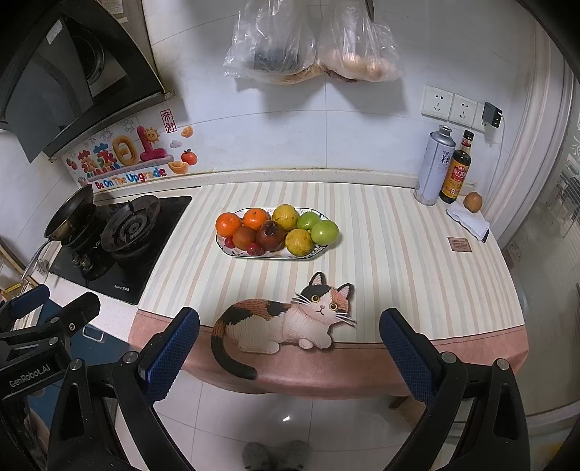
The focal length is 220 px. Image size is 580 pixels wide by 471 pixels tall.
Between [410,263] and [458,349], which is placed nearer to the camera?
[458,349]

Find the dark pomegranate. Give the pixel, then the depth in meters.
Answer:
(270,236), 0.465 meters

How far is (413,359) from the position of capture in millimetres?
74

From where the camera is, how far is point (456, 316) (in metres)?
0.365

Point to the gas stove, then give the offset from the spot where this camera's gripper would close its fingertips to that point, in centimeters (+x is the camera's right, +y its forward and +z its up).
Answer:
(120, 236), offset (-55.2, 45.1, 6.9)

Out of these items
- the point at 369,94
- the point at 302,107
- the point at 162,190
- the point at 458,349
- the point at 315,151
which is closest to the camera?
the point at 458,349

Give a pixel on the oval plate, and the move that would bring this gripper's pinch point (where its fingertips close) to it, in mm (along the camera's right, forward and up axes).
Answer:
(232, 253), offset (-131, 376, 20)

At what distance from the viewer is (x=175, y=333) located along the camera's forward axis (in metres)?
0.087

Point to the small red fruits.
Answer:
(255, 249)

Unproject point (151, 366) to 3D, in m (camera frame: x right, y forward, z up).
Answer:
(-0.053, 0.065, -0.046)

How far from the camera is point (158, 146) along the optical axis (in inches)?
24.32

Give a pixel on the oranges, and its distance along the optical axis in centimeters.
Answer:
(228, 224), 50.9 centimeters

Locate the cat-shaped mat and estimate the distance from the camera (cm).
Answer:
(276, 322), 41.1 cm

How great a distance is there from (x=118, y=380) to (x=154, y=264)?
559 mm

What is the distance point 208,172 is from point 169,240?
273mm

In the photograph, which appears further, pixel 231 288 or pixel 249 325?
pixel 231 288

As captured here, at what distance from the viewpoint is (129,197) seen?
76.6cm

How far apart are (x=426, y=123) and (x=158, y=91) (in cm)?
71.4

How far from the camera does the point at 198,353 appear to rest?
37.7 cm

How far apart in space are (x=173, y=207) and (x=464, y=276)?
2.872ft

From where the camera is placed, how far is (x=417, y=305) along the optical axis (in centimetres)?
39.7

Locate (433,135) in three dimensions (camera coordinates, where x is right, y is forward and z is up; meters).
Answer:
(0.380, 0.446, 0.291)

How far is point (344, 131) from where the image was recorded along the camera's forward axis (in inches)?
21.36
